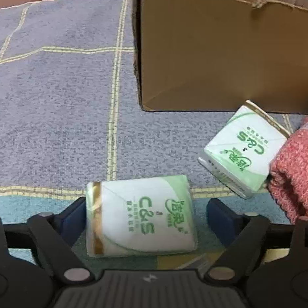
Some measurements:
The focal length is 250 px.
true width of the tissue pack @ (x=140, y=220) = 61 millimetres
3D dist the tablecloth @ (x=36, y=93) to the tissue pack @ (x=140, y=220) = 150 millimetres
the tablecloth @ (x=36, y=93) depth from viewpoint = 205 millimetres
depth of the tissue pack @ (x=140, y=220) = 135 millimetres
